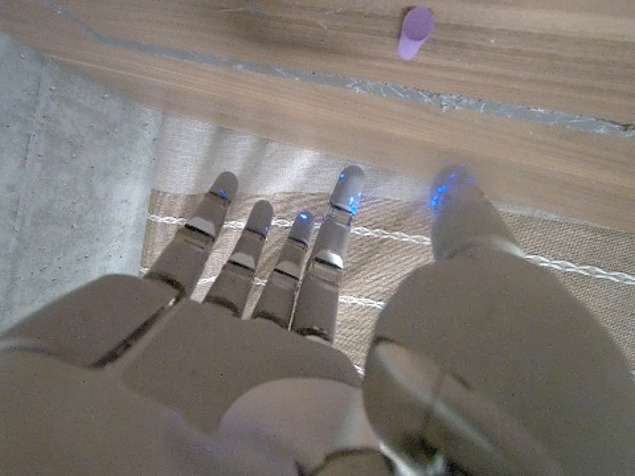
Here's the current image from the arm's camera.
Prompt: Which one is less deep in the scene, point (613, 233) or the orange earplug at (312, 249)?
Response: I can't answer that: there isn't an orange earplug in the photo.

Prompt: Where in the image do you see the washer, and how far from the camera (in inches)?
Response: There isn't a washer in this view.

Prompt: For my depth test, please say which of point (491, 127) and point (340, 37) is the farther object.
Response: point (491, 127)

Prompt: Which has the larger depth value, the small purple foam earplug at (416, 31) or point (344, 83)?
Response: Point (344, 83), I'd say.

